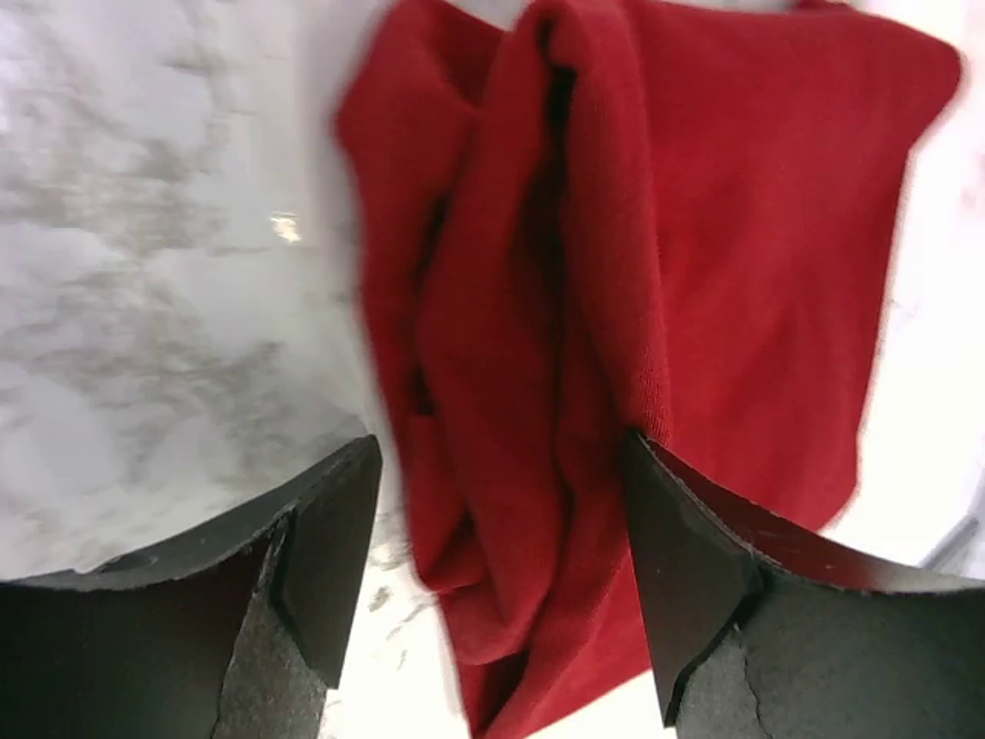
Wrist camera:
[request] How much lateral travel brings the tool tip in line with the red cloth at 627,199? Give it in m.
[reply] right: 0.028 m
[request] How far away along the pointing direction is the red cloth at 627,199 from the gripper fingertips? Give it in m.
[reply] around 0.025 m
